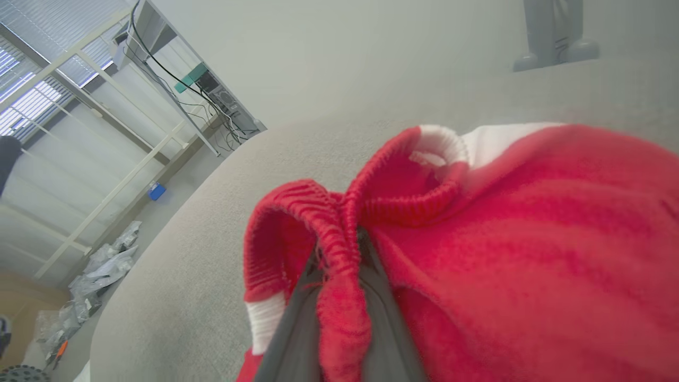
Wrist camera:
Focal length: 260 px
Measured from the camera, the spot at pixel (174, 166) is 90.5 in away.
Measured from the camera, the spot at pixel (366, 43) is 23.0 in away.
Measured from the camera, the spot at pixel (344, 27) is 23.1 in away.
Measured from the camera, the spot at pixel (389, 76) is 24.1 in away.
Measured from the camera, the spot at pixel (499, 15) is 16.4 in away.
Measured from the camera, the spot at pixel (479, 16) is 17.1 in away.
